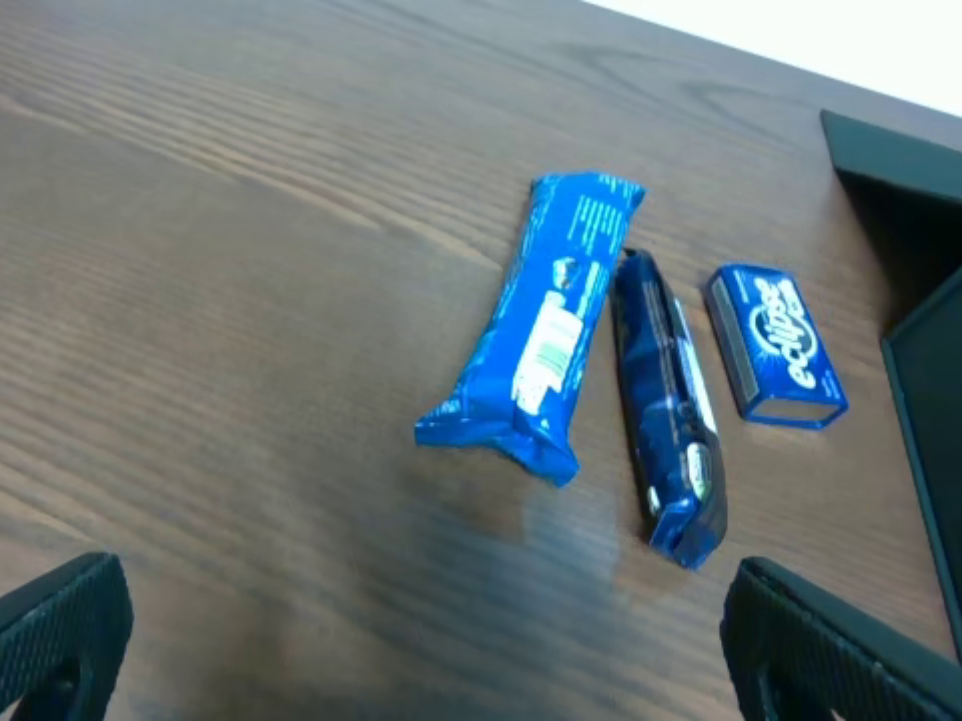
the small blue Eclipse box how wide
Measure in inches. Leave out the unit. 1.7
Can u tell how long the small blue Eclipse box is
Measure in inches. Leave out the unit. 3.1
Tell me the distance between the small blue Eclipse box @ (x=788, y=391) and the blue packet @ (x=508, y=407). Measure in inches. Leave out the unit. 5.2
